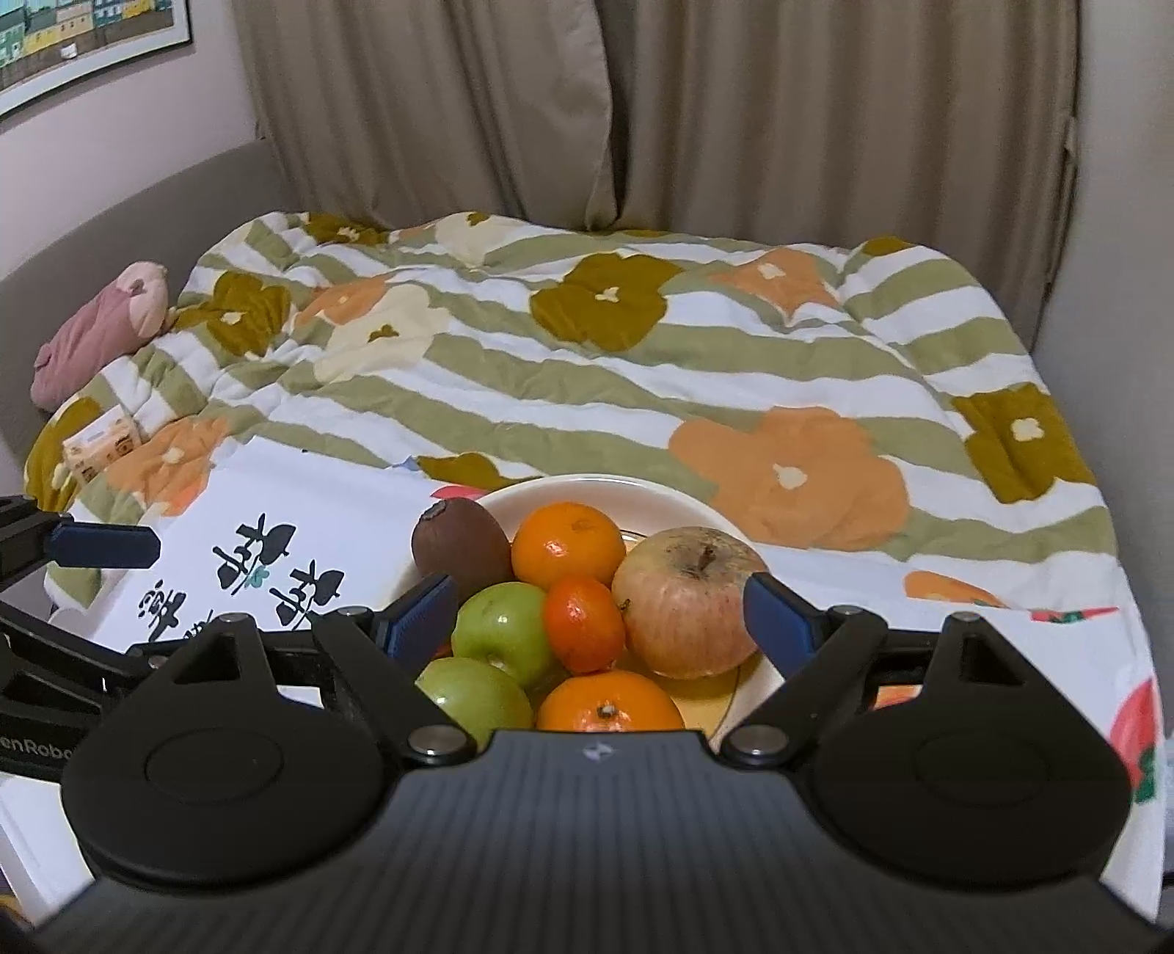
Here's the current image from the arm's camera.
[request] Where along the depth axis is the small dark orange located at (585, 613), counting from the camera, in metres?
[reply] approx. 0.210 m
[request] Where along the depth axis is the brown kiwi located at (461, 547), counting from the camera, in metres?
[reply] approx. 0.263 m
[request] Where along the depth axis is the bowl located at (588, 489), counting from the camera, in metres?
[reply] approx. 0.318 m
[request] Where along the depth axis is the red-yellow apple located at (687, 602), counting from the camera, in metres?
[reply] approx. 0.215 m
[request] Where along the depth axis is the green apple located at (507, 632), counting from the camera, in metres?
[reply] approx. 0.223 m
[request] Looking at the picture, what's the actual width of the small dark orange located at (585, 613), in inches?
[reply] approx. 1.2 in
